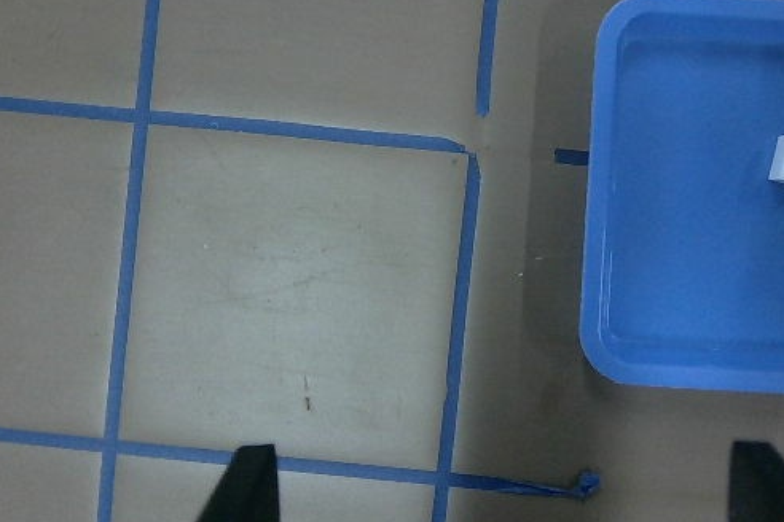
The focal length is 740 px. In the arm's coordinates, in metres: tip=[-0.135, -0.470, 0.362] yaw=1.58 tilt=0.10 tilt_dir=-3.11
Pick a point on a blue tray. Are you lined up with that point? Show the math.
Blue tray: at (730, 279)
Spot straight below the gripper: (470, 261)
Offset right in the picture: about 0.186 m
Offset up in the picture: about -0.015 m
Picture right, in the arm's axes = (cos(yaw), sin(yaw)) = (cos(1.58), sin(1.58)) = (-0.009, 1.000)
Picture up, in the arm's axes = (-sin(yaw), cos(yaw)) = (-1.000, -0.009)
Move = offset right * picture right + offset up * picture up = 0.186 * (-0.009, 1.000) + (-0.015) * (-1.000, -0.009) = (0.013, 0.186) m
New position = tip + move = (-0.135, -0.470) + (0.013, 0.186) = (-0.122, -0.284) m
Distance to move = sqrt(0.013^2 + 0.186^2) = 0.186 m
Lined up (within 0.02 m)? 0.186 >= 0.02, so no
